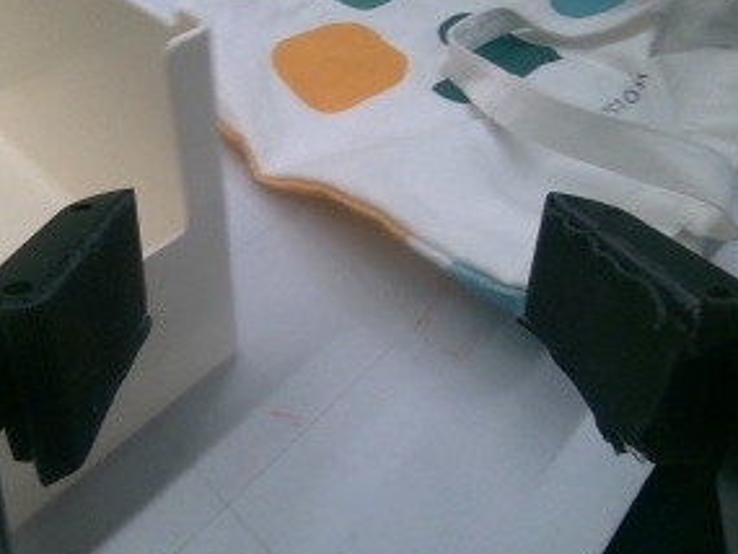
What is the distance between the camera and point 11,280, in centimetres?
Answer: 7.2
Relative to the camera, is point 679,291 nearer than point 472,32?
Answer: Yes.
How far from the camera would you say point 37,415 is, in centimetres?
Answer: 7.3
How far into the scene is point 229,493, counting from the camera, in centimetres?
Answer: 20.7
the depth at point 640,198, in centimetres?
Answer: 26.2
At what distance from the camera does point 521,500 appear, in centimetres?
Answer: 22.3
